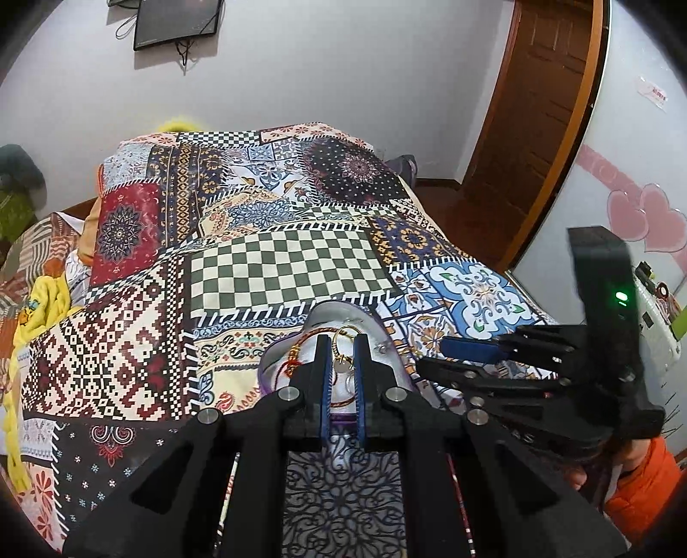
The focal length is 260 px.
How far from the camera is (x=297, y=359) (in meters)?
0.165

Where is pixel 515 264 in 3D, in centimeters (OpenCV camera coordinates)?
(85.6, -6.3, 112.0)

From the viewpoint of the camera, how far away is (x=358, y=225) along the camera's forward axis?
1.101 feet

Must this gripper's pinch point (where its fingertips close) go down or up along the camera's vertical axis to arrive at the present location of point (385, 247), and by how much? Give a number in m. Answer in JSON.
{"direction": "up", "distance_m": 0.072}

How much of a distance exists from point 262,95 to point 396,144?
3.104 feet

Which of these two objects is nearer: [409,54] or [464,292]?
[464,292]

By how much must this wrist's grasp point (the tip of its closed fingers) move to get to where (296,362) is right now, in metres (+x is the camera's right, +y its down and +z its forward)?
(-0.031, 0.021, 0.033)

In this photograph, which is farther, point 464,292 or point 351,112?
point 351,112

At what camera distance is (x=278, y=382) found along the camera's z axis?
0.148 metres

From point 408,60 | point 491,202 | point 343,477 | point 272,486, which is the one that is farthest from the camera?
point 491,202

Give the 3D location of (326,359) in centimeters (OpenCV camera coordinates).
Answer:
(-0.7, 3.3, 10.1)

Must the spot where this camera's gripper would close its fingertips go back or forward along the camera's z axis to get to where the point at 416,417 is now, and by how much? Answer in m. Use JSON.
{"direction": "back", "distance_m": 0.063}

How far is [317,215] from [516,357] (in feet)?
1.027

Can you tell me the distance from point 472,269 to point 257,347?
287 millimetres

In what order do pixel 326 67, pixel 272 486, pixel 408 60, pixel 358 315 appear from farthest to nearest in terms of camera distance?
pixel 408 60 → pixel 326 67 → pixel 358 315 → pixel 272 486

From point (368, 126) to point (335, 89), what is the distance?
0.330 m

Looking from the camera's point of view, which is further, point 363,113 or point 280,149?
point 363,113

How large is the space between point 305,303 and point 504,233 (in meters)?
1.896

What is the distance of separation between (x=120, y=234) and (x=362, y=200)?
1.751ft

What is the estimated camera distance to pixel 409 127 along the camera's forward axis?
5.025 feet

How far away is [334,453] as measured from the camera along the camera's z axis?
0.142m

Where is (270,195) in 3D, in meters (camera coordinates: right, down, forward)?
(-0.137, -0.150, 0.456)

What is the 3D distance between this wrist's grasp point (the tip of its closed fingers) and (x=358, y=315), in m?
0.076

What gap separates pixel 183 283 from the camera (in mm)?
217

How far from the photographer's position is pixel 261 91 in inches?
40.43

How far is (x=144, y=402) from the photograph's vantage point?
0.476 feet

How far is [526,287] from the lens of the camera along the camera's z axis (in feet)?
3.534
